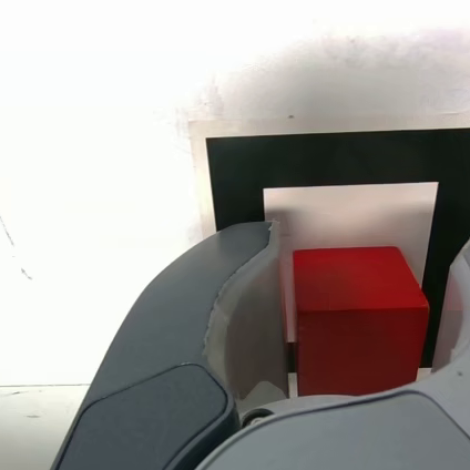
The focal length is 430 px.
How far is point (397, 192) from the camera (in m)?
0.15
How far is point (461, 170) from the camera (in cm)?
14.9
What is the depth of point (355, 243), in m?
0.16
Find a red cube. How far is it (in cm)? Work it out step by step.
Pixel: (359, 298)
Edge pixels: (298, 323), (427, 318)
Apparent size = √((427 − 298)² + (323 − 318)²) = 129 px
Real size ≈ 3.9 cm
Distance from the camera = focal length × real size / apparent size = 430 × 3.9 / 129 = 13.0 cm
